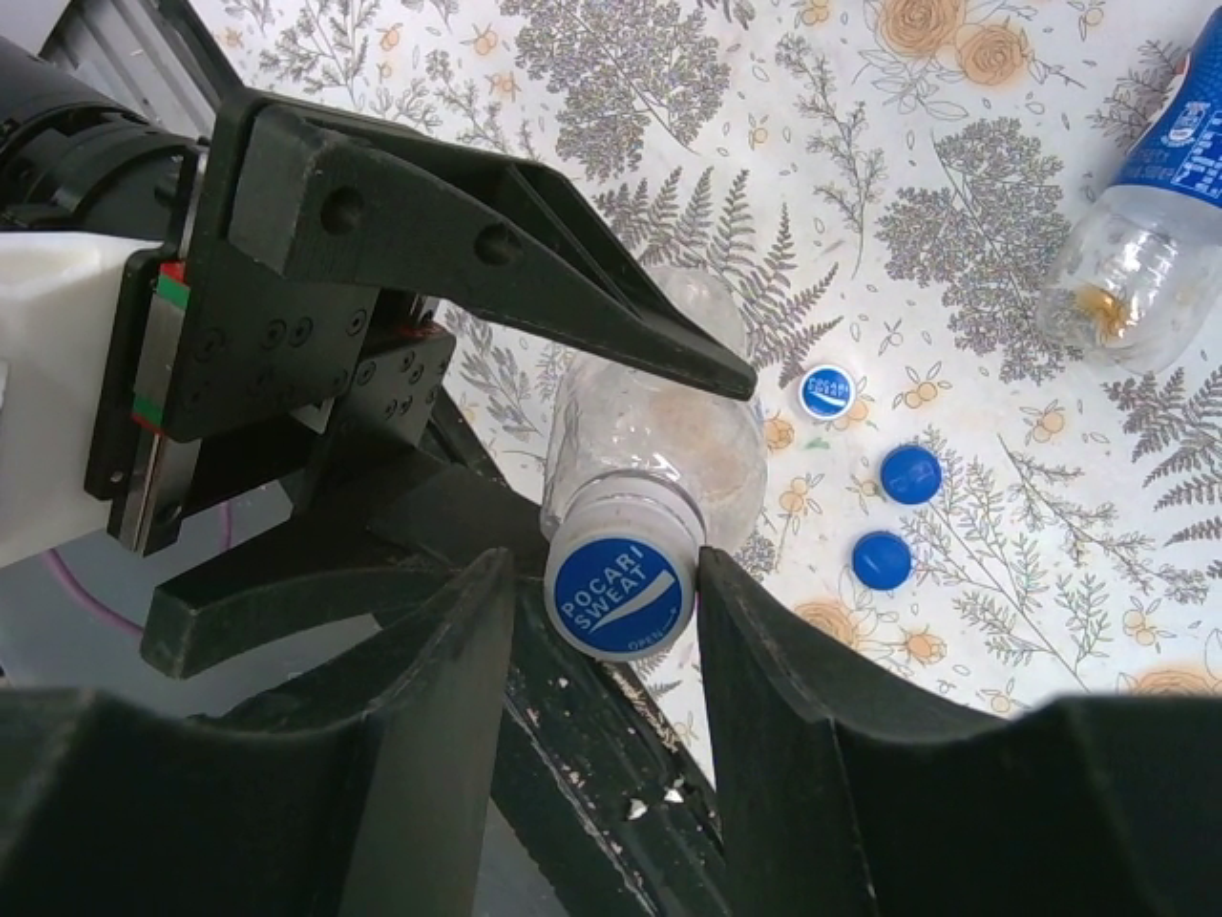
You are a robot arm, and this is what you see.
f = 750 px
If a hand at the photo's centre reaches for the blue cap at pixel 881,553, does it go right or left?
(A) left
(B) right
B
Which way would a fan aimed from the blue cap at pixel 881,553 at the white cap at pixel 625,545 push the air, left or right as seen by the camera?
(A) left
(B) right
A
